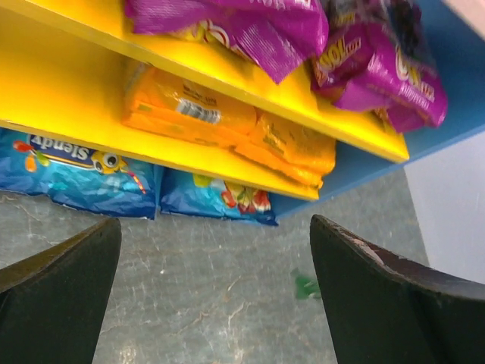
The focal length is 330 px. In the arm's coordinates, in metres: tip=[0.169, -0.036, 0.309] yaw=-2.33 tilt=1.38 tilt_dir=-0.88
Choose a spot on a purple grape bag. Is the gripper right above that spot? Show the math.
Purple grape bag: at (374, 68)
Spot straight below the gripper: (80, 300)
Offset right in the image ~ 0.125 m
Offset up in the image ~ 0.136 m
Image right, in the arm's axes = (cos(yaw), sin(yaw)) = (cos(-2.33), sin(-2.33)) = (-0.688, -0.725)
Image up, in the arm's axes = (-sin(yaw), cos(yaw)) = (0.725, -0.688)
Move = offset right * image right + offset up * image up = 0.125 * (-0.688, -0.725) + 0.136 * (0.725, -0.688) = (0.013, -0.184) m
New position = tip + move = (0.169, -0.036) + (0.013, -0.184) = (0.182, -0.220) m
Length of the move = sqrt(0.013**2 + (-0.184)**2) = 0.184 m
Lined up (within 0.02 m)? 0.184 >= 0.02, so no
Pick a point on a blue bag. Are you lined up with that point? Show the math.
Blue bag: at (100, 182)
Spot straight below the gripper: (80, 300)
Offset right in the image ~ -0.008 m (measured in the arm's xy plane; from this camera angle, the point appears right of the landing spot)
Offset up in the image ~ 0.133 m
Image right, in the arm's axes = (cos(yaw), sin(yaw)) = (cos(-2.33), sin(-2.33)) = (-0.688, -0.725)
Image up, in the arm's axes = (-sin(yaw), cos(yaw)) = (0.725, -0.688)
Move = offset right * image right + offset up * image up = -0.008 * (-0.688, -0.725) + 0.133 * (0.725, -0.688) = (0.102, -0.086) m
New position = tip + move = (0.169, -0.036) + (0.102, -0.086) = (0.271, -0.122) m
Length of the move = sqrt(0.102**2 + (-0.086)**2) = 0.133 m
Lined up (within 0.02 m)? 0.133 >= 0.02, so no
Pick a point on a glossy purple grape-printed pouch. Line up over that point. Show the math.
Glossy purple grape-printed pouch: at (273, 30)
Spot straight below the gripper: (80, 300)
Offset right in the image ~ 0.038 m
Offset up in the image ~ 0.136 m
Image right, in the arm's axes = (cos(yaw), sin(yaw)) = (cos(-2.33), sin(-2.33)) = (-0.688, -0.725)
Image up, in the arm's axes = (-sin(yaw), cos(yaw)) = (0.725, -0.688)
Move = offset right * image right + offset up * image up = 0.038 * (-0.688, -0.725) + 0.136 * (0.725, -0.688) = (0.072, -0.121) m
New position = tip + move = (0.169, -0.036) + (0.072, -0.121) = (0.241, -0.157) m
Length of the move = sqrt(0.072**2 + (-0.121)**2) = 0.141 m
Lined up before the move (within 0.02 m)? 0.141 >= 0.02, so no
